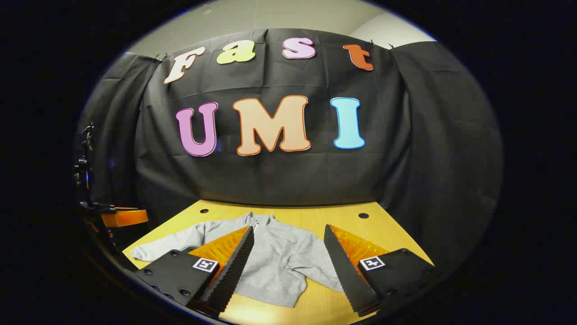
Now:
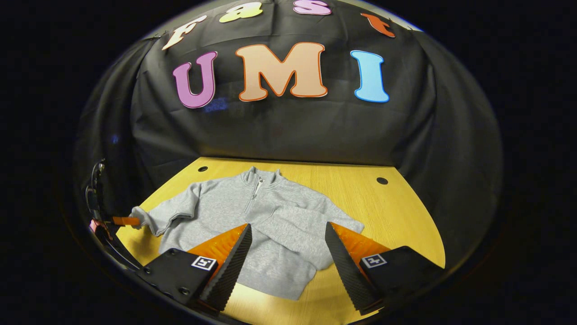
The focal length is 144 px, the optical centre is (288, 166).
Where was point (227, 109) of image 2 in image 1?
[226, 159]
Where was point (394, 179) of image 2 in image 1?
[375, 213]
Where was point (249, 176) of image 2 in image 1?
[247, 219]
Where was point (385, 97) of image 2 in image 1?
[361, 142]
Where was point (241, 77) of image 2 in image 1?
[238, 132]
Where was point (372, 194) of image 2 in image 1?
[354, 228]
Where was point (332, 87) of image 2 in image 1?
[315, 139]
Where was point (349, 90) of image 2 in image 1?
[329, 141]
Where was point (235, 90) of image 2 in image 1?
[233, 144]
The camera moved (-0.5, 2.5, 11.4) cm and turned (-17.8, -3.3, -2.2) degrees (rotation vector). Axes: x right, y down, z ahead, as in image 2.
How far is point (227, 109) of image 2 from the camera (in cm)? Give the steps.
Match in image 1: (226, 159)
Lens distortion: too large to triangulate
Depth by eye: about 57.0 cm
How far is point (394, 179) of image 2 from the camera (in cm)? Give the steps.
Match in image 1: (375, 213)
Lens distortion: too large to triangulate
Depth by eye: about 52.2 cm
